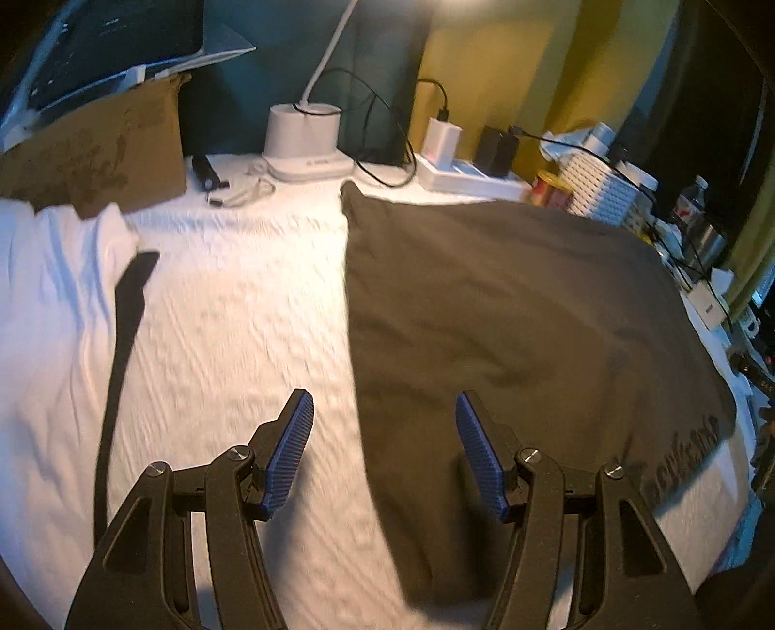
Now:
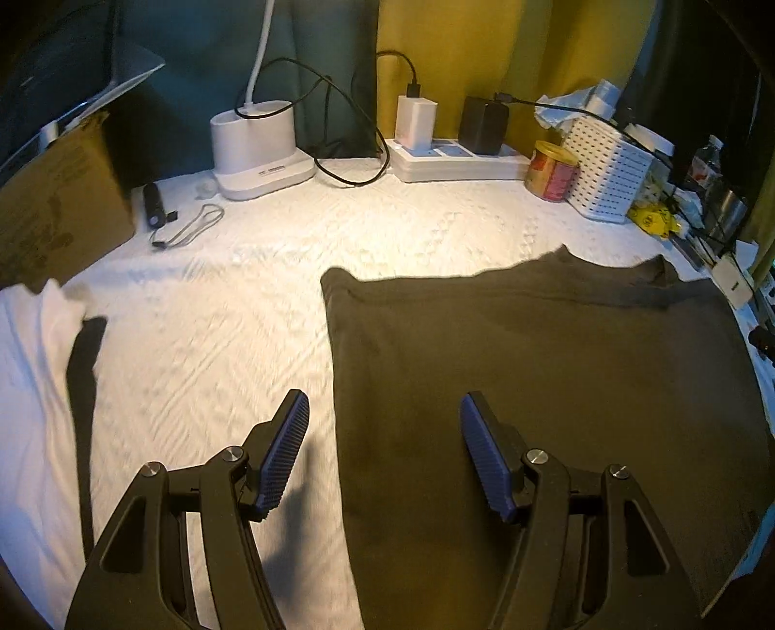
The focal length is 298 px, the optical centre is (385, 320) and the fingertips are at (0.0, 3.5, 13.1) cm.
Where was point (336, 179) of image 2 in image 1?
[373, 178]
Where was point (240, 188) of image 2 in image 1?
[290, 172]
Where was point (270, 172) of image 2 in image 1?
[315, 164]
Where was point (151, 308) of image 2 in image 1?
[203, 253]
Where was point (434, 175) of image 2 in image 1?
[452, 188]
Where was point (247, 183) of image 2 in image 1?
[296, 169]
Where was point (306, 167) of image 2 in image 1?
[346, 165]
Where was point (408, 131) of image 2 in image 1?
[435, 148]
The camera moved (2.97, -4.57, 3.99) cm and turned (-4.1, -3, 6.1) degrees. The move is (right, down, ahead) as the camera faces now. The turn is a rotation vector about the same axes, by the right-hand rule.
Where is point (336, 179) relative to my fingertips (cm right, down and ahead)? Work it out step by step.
In image 1: (373, 178)
Lens distortion: small
Corrected for the turn = (373, 178) rotated by (4.1, 3, -6.1) degrees = (372, 153)
Parallax in x = 372 - 336 = 36 px
Pixels from centre = 372 - 385 = -13 px
Depth = (focal length · move right - pixels from centre · move ahead) / parallax = (298 · 2.97 - (-13) · 3.99) / 36 = (885.06 - (-51.87)) / 36 = 936.93 / 36 = 26.0 cm
Right of the camera ≈ -4.7 cm
Down from the camera ≈ -13.5 cm
Offset = (right, down, depth) - fingertips = (-4.7, -13.5, 26.0) - (0.0, 3.5, 13.1) = (-4.7, -17.0, 12.9) cm
Between the fingers? no
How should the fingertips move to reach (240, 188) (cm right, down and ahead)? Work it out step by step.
In image 1: (290, 172)
Lens distortion: too large to triangulate
Depth ≈ 23.2 cm
Right of the camera ≈ -13.3 cm
Down from the camera ≈ -12.1 cm
Offset = (right, down, depth) - fingertips = (-13.3, -12.1, 23.2) - (0.0, 3.5, 13.1) = (-13.3, -15.6, 10.1) cm
Between the fingers? no
